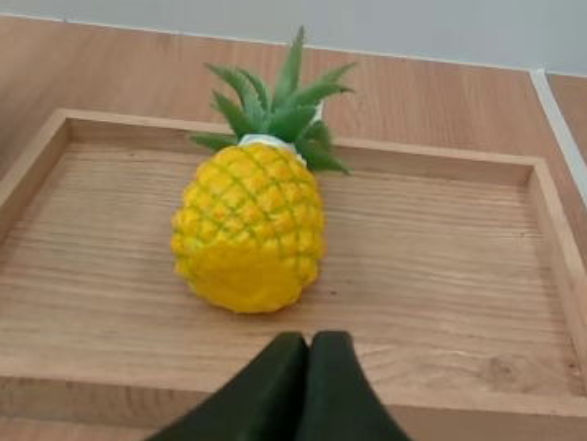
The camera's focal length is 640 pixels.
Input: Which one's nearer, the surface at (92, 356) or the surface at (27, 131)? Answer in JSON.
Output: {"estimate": "surface at (92, 356)"}
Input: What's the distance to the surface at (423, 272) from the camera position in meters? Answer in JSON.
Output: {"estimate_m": 0.285}
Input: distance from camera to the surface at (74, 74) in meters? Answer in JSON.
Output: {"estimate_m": 0.418}
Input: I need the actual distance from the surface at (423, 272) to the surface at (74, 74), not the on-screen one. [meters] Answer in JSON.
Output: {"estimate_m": 0.264}
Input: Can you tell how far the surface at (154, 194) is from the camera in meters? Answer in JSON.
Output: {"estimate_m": 0.320}
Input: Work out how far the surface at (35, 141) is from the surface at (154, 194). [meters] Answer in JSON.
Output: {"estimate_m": 0.062}
